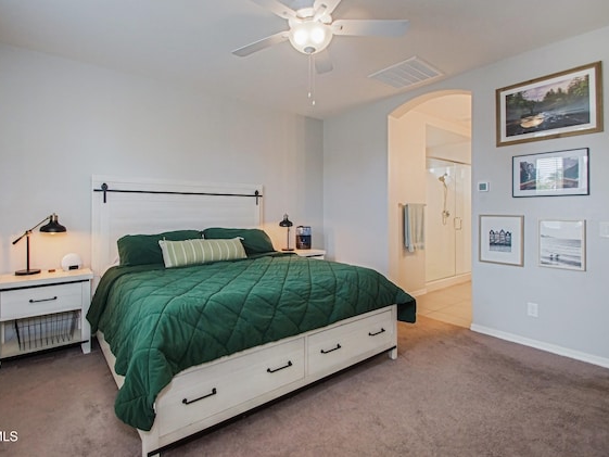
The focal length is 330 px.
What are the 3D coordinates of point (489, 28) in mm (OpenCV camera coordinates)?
(1414, -1538, 2587)

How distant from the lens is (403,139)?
4.43 metres

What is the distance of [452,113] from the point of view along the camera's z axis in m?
4.85

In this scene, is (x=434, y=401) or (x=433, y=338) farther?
(x=433, y=338)

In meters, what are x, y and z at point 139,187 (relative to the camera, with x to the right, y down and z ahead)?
(-1.72, -0.43, 3.32)

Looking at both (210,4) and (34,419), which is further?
(210,4)

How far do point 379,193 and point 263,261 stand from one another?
6.42 feet

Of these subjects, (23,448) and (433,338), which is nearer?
(23,448)

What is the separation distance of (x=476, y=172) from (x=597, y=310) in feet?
4.98

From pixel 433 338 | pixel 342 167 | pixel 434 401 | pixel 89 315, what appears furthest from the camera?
pixel 342 167

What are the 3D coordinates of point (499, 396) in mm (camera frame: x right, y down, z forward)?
(1260, 1090, 2181)

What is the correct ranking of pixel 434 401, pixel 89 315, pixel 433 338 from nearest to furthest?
pixel 434 401 < pixel 89 315 < pixel 433 338

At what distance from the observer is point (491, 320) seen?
330cm

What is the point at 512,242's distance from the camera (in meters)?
3.13

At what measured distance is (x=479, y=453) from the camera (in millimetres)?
1667

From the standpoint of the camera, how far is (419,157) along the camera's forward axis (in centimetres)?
470

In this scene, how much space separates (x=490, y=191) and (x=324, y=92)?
208cm

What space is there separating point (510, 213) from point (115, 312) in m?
3.41

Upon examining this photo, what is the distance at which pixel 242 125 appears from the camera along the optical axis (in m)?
4.10

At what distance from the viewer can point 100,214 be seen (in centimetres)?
309

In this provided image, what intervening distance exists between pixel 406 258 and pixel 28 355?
4.19 metres

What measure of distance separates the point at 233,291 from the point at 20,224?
2231mm

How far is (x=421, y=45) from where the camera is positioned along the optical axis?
2802mm
